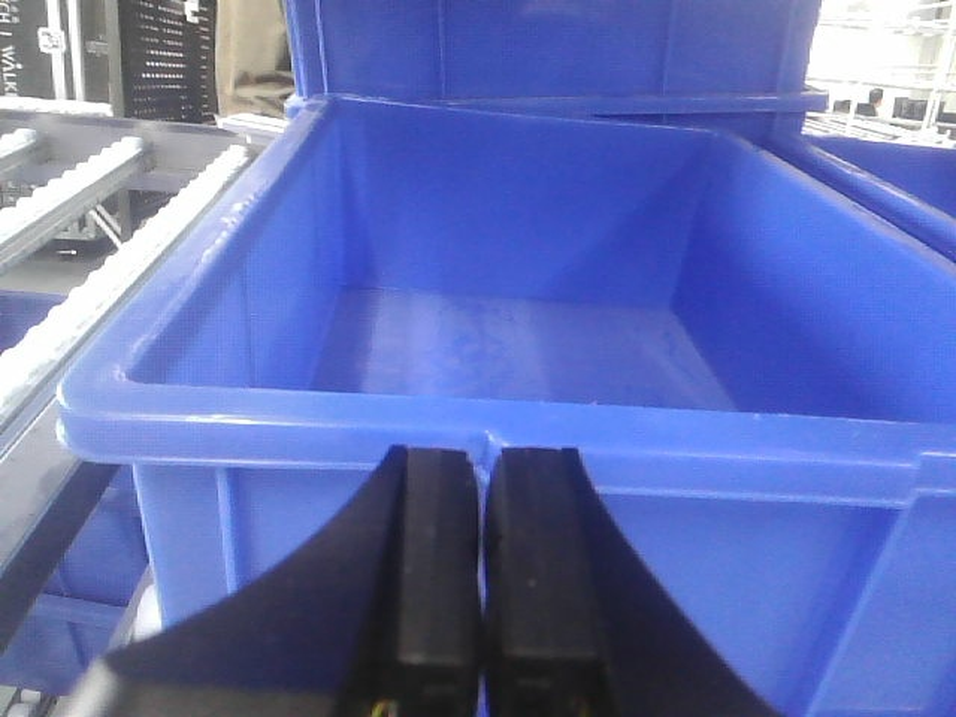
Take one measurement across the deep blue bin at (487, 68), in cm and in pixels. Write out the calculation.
Real size ≈ 42.7 cm
Opposite edges: (295, 68), (804, 68)
Apparent size = 804 - 295 = 509 px
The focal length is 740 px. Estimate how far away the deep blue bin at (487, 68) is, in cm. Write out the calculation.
Distance from the camera = focal length * real size / apparent size = 740 * 42.7 / 509 = 62.1 cm
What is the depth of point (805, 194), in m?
0.46
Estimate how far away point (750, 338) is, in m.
0.51
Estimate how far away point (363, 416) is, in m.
0.20
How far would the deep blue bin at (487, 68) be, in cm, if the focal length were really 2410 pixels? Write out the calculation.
Distance from the camera = focal length * real size / apparent size = 2410 * 42.7 / 509 = 202.2 cm
